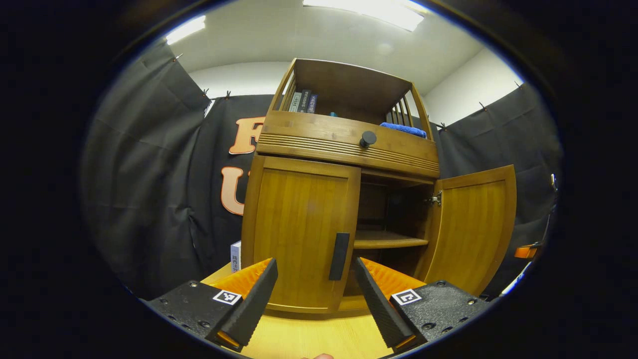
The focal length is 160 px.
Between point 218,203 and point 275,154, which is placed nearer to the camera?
point 275,154

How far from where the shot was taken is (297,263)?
1.132ft

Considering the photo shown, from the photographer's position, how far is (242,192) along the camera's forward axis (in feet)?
2.89

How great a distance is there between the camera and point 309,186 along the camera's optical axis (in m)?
0.37

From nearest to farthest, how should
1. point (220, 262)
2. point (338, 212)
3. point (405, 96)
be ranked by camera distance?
point (338, 212), point (405, 96), point (220, 262)

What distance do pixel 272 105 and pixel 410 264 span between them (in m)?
0.76

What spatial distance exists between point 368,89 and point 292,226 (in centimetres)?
77.9

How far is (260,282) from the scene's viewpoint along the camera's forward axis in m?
0.09

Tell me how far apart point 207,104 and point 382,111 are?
130.8 centimetres

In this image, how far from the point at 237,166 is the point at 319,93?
0.69 meters

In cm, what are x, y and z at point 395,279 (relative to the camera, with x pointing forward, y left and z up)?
(9.1, -6.0, -8.5)

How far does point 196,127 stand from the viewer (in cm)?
84.1

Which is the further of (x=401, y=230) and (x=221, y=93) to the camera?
(x=221, y=93)

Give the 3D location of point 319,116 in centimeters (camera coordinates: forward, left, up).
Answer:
(40.9, -0.8, 20.8)

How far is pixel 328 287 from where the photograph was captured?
0.34 m

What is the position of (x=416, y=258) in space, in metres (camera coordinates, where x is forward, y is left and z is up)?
(0.411, -0.340, -0.296)

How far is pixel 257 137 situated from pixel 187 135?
522 millimetres

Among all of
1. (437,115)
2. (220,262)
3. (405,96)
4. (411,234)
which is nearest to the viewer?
(411,234)

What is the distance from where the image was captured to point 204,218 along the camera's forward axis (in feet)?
2.73

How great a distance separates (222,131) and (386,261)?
1317mm

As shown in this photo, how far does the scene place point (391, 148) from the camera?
40.0 centimetres

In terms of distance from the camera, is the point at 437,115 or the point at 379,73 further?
the point at 437,115

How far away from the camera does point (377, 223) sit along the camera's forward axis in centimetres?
69.7
